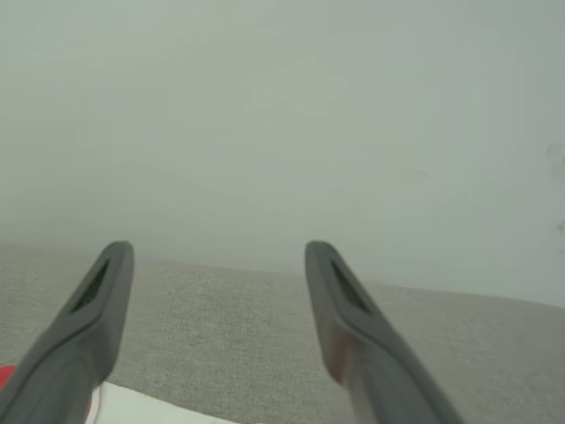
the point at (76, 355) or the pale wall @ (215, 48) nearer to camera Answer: point at (76, 355)
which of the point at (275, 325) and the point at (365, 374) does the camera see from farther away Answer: point at (275, 325)
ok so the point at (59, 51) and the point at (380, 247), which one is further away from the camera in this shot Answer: point at (380, 247)
